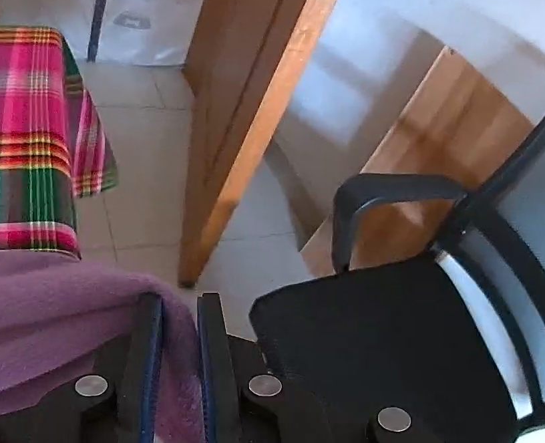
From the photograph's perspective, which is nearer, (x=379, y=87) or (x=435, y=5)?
(x=435, y=5)

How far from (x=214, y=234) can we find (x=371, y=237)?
39.6cm

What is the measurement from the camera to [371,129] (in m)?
1.038

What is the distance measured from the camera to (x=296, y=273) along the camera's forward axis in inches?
46.25

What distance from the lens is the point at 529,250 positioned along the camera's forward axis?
0.615m

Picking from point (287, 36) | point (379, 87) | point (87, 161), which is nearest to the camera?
point (87, 161)

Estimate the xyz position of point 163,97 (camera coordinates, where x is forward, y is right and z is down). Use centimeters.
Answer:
(145.0, -39.8, -46.1)

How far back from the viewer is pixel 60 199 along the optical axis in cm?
18.2

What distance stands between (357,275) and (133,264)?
56.3cm

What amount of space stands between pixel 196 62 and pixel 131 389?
5.082 feet

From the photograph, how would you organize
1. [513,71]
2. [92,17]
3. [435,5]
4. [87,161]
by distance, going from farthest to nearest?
[92,17] → [435,5] → [513,71] → [87,161]

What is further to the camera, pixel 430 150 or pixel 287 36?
pixel 430 150

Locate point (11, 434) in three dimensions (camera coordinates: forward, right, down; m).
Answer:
(0.060, -0.048, 0.043)

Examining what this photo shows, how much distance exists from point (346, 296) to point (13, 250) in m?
0.545

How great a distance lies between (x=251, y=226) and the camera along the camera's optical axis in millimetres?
1211

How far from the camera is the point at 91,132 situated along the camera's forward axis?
0.406 metres

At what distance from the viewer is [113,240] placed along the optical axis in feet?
3.239

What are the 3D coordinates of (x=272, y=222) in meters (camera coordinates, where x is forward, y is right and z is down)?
(1.263, 0.001, 0.002)

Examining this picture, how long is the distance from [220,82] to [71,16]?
72.0 centimetres

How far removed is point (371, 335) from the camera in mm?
607

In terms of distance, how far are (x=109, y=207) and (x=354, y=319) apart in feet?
2.403

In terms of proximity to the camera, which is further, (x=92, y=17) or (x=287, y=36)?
(x=92, y=17)

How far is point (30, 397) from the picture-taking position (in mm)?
112
